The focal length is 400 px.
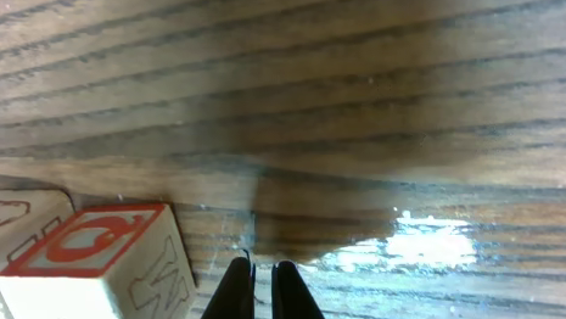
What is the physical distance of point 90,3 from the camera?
0.285 feet

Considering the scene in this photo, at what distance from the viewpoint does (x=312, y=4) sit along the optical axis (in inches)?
3.09

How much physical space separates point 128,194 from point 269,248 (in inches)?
1.62

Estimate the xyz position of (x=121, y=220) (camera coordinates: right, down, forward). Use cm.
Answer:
(-4.1, 1.6, 10.1)

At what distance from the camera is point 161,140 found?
0.323ft

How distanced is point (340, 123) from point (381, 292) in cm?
4.7

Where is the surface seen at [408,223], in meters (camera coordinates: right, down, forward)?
(0.030, 0.015, 0.095)

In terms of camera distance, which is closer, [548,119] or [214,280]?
[548,119]

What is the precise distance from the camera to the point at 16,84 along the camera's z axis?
100 millimetres

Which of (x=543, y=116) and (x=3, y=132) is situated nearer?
(x=543, y=116)

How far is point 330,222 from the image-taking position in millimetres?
99

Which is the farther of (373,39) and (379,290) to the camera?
(379,290)

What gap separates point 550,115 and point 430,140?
0.023m

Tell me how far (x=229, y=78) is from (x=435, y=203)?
0.055 metres

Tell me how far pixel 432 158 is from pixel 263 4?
0.162 feet

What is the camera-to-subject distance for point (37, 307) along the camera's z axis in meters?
0.087

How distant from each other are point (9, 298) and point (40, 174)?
0.036 meters

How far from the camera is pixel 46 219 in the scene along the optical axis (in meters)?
0.104

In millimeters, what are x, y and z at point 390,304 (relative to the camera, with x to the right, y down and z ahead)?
(28, 38, 106)

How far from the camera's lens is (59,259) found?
0.089 meters

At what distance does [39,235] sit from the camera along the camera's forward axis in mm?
101
